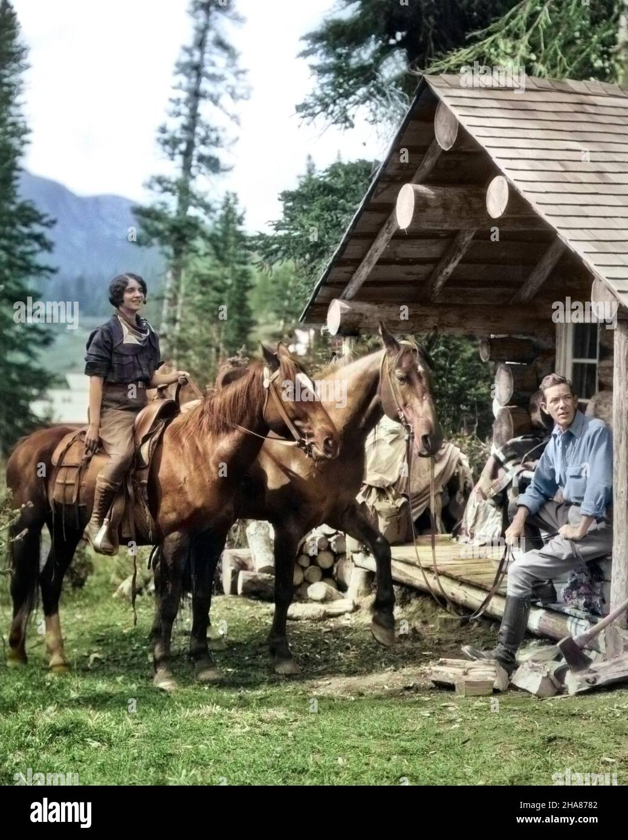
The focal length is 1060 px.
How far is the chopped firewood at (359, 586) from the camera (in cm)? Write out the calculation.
Opposite edges: (363, 568), (356, 604)
Actual span ≈ 34.2 cm
Apparent span = √((363 − 356)² + (604 − 568)²) = 37 px
Depth = focal length × actual span ÷ apparent span = 1060 × 34.2 ÷ 37 = 979.8 cm
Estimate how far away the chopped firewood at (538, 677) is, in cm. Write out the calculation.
Opposite edges: (511, 683), (559, 683)
Actual span ≈ 30.4 cm
Apparent span = 559 − 511 = 48 px
Depth = focal length × actual span ÷ apparent span = 1060 × 30.4 ÷ 48 = 671.3 cm
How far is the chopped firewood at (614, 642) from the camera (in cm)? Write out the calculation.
Opposite edges: (613, 625), (613, 657)
Actual span ≈ 19.8 cm
Apparent span = 657 − 625 = 32 px
Depth = focal length × actual span ÷ apparent span = 1060 × 19.8 ÷ 32 = 655.9 cm
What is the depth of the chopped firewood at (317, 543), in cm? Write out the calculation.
Opposite edges: (302, 546), (329, 545)
Actual span ≈ 26.7 cm
Apparent span = √((329 − 302)² + (546 − 545)²) = 27 px
Depth = focal length × actual span ÷ apparent span = 1060 × 26.7 ÷ 27 = 1048.2 cm
